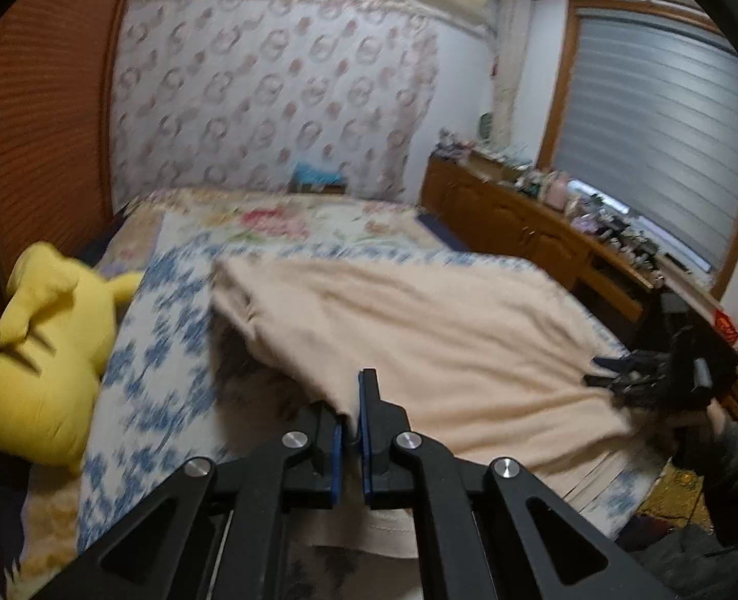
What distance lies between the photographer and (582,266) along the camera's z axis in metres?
1.238

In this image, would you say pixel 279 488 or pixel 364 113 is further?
pixel 364 113

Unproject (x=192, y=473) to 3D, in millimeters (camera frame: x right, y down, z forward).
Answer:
(-42, 42, 59)

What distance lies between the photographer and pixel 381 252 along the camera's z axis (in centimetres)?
47.7

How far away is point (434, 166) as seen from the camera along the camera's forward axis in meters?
2.254

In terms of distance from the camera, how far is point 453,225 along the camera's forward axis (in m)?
2.122

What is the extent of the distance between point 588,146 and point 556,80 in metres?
0.527

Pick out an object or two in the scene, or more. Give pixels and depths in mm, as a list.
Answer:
- floral bedspread (152, 366): 211 mm
- peach garment (439, 335): 316 mm

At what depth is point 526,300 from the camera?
426 mm

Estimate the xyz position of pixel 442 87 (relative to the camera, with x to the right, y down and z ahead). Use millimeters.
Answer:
(581, -1610, 1968)

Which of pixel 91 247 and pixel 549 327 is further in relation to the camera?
pixel 91 247

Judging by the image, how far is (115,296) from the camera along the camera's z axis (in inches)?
18.50

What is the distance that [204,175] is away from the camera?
1746 millimetres

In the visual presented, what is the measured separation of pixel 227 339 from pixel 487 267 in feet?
1.390

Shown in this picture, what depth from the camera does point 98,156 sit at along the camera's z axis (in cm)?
72.3

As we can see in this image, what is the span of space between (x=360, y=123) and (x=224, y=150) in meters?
0.934

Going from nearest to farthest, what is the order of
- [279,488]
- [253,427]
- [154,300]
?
[279,488] → [253,427] → [154,300]

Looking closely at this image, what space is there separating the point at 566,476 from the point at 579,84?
2322mm
